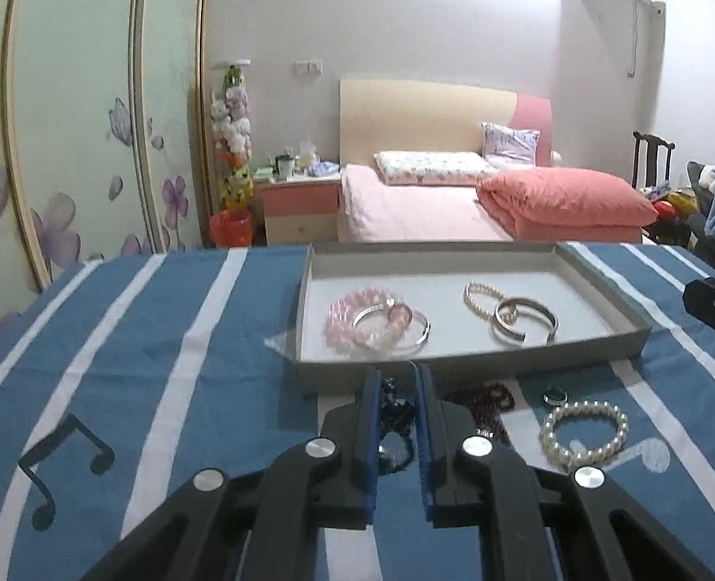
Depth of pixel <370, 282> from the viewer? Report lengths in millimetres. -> 411 millimetres
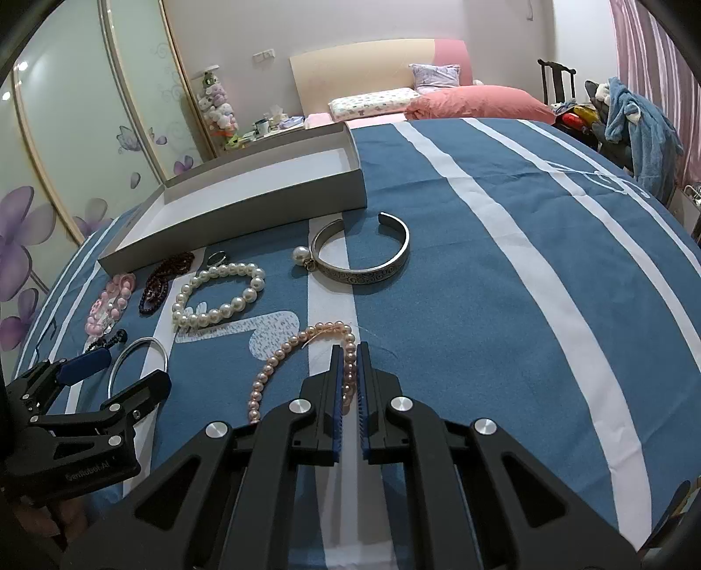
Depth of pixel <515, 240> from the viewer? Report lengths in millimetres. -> 163 millimetres
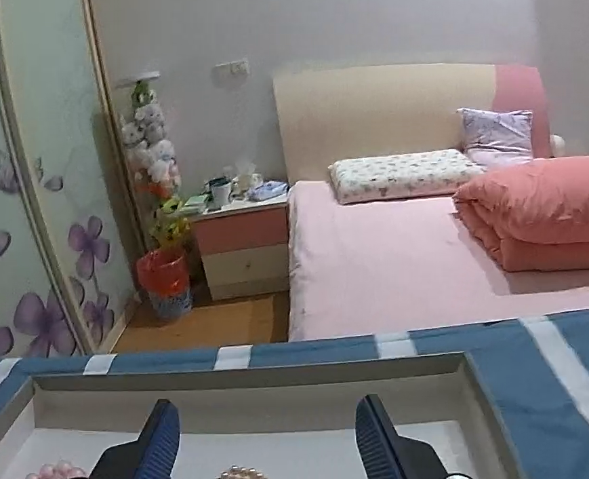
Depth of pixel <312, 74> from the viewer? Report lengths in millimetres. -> 1989 millimetres
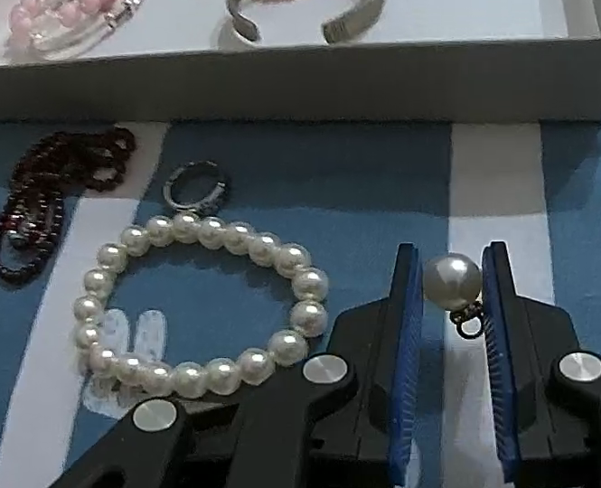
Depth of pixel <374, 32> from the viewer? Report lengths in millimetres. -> 202 millimetres
